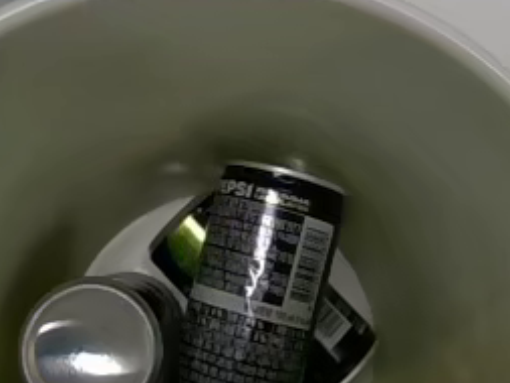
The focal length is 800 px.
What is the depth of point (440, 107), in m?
0.22
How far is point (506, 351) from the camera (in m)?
0.25
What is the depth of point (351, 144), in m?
0.28
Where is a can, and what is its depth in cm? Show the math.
Pixel: (246, 329)
Endpoints: (191, 290), (313, 320)
Apparent span = sqrt((313 - 191)**2 + (320 - 290)**2) = 126 px
True span ~ 4.8 cm
Depth = focal length * true span / apparent span = 800 * 4.8 / 126 = 30.5 cm
